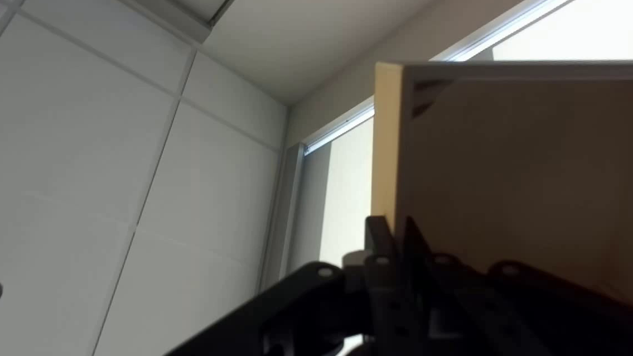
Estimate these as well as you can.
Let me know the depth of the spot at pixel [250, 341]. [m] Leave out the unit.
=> 0.090
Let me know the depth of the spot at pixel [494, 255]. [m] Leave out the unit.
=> 0.225
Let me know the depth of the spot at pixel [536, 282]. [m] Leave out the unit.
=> 0.112
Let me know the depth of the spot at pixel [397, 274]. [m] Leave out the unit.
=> 0.119
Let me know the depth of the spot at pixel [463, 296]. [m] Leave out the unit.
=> 0.100
